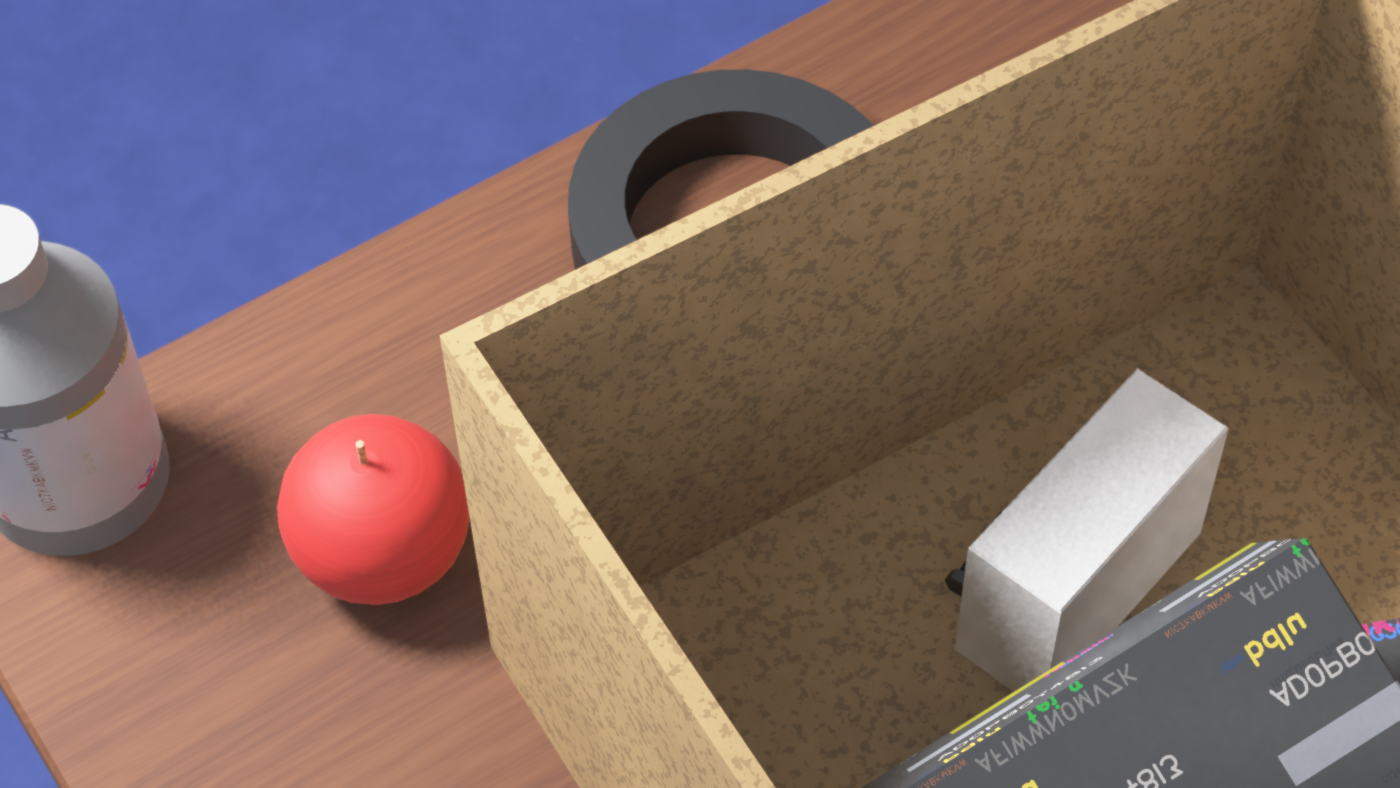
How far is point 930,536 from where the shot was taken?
33.86 inches

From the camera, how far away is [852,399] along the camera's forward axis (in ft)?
2.742

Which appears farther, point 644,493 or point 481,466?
point 644,493

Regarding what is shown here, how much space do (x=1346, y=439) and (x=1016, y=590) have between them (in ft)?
0.523

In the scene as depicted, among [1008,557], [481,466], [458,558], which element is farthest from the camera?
[458,558]

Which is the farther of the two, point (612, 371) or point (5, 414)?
point (5, 414)

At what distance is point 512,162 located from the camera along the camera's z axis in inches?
83.32

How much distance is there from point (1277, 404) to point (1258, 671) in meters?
0.202

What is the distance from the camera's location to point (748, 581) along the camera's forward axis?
0.852 m

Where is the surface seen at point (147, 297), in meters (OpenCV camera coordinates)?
(-0.422, -0.074, 2.048)

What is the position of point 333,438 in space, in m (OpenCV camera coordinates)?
(-0.113, 0.014, 0.826)

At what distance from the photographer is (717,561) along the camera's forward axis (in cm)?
85.6

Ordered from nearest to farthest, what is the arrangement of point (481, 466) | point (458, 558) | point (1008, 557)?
point (481, 466) < point (1008, 557) < point (458, 558)

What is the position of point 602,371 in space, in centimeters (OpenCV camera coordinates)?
(-2.7, -0.6, 74.5)

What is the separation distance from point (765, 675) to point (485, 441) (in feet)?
0.533

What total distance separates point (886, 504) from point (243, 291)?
125.6cm

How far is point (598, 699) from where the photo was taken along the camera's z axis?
2.398ft

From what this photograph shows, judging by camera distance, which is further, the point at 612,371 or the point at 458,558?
the point at 458,558

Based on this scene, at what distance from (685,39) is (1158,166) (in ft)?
4.531

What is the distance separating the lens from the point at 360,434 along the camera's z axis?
0.825 meters

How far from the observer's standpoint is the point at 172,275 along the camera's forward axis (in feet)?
6.755

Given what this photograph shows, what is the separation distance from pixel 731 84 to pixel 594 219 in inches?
2.97

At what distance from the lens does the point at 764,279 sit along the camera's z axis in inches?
29.74
